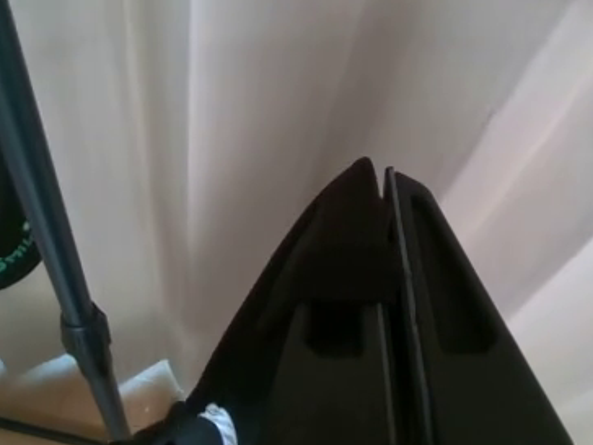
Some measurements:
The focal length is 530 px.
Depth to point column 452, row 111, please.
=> 426 mm
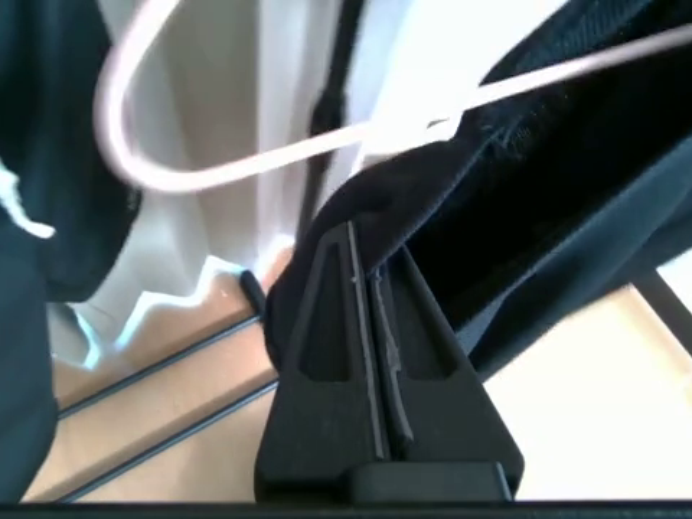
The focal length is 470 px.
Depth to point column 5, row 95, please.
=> 296 mm
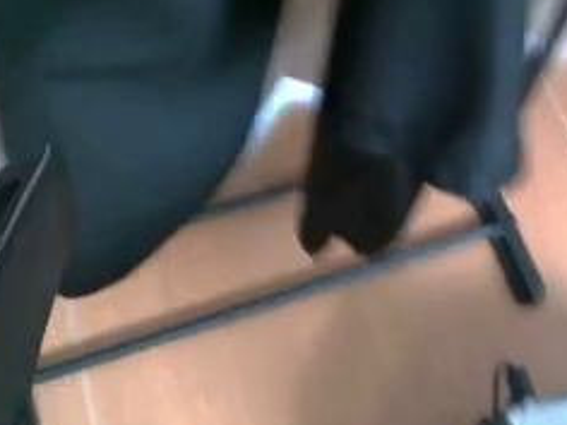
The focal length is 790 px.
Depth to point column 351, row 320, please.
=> 1180 mm
